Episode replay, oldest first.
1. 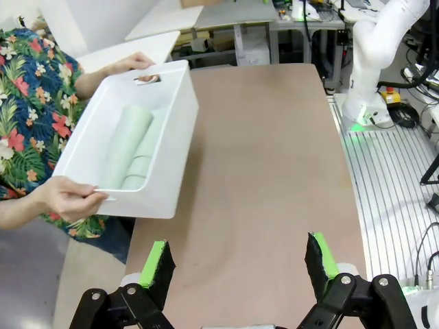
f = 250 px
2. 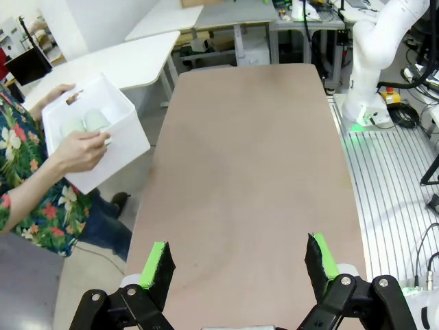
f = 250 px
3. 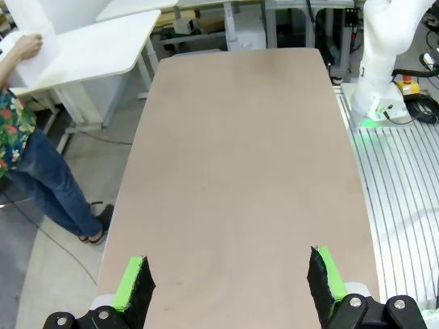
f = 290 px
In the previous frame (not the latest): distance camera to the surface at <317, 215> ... 23.3in
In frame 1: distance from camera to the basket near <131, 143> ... 21.1in
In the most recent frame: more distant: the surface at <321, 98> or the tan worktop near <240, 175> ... The surface at <321, 98>
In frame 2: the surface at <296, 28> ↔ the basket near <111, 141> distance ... 68.8in
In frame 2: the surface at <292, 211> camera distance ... 24.1in
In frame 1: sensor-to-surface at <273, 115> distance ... 32.4in
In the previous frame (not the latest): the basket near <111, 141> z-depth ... 21.1in
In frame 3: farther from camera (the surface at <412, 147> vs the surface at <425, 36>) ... The surface at <425, 36>
